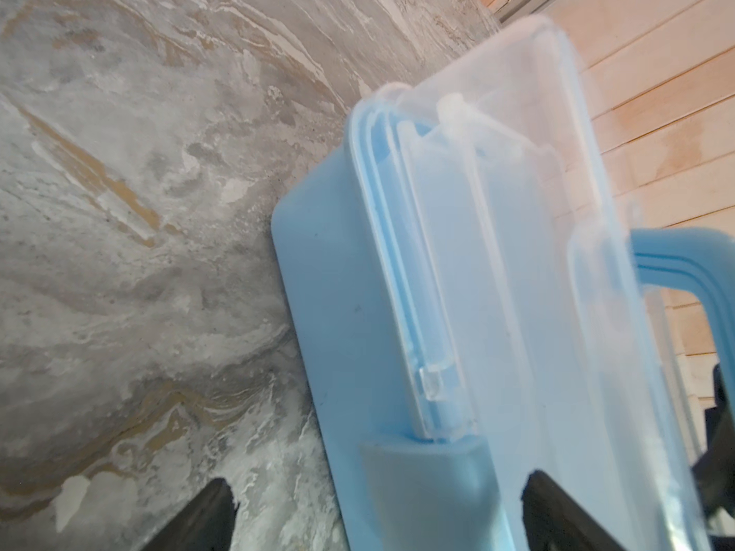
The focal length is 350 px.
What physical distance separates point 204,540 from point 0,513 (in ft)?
0.20

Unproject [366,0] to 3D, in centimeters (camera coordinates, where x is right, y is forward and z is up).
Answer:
(0.0, 28.7, 20.2)

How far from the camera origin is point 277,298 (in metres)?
0.16

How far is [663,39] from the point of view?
50.8 centimetres

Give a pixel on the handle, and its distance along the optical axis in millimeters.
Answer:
(731,274), 89 millimeters

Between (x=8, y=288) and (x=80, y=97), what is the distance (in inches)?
2.66

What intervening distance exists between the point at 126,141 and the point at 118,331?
0.07 meters

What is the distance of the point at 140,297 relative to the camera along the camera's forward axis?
0.411ft

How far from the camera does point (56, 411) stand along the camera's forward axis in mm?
103

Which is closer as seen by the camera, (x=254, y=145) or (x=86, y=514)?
(x=86, y=514)

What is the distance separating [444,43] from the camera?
1.265 ft

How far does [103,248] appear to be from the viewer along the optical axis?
122 mm

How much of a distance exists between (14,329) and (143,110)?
0.284 feet

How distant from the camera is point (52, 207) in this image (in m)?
0.12

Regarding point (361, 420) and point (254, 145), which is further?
point (254, 145)

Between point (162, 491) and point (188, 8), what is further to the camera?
point (188, 8)

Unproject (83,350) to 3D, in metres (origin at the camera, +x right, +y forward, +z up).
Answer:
(-0.089, 0.111, -0.022)

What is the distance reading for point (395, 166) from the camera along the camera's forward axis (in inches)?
4.08
